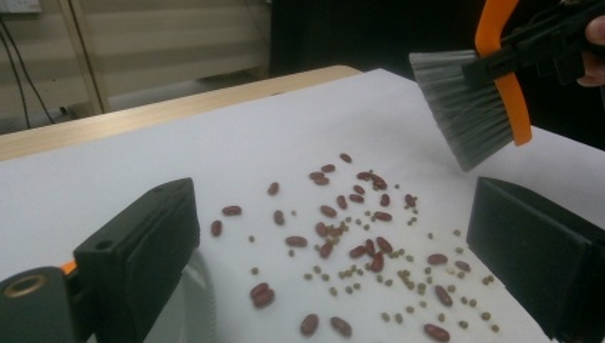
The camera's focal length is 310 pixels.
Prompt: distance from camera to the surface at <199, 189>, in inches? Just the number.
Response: 11.5

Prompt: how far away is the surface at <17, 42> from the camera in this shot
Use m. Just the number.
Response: 1.018

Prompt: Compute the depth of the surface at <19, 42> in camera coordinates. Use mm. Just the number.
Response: 1020

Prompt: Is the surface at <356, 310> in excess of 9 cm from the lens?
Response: Yes.

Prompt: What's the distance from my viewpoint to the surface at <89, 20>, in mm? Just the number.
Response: 1139

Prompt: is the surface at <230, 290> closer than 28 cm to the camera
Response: Yes.

